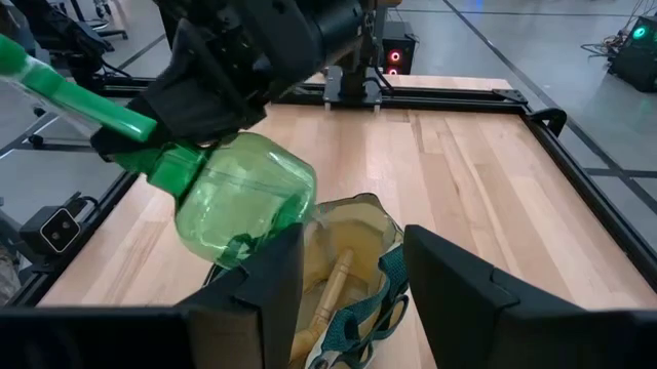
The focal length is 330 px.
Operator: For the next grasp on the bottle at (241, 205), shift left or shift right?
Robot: left
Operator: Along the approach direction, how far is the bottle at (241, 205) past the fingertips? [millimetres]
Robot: 59 millimetres
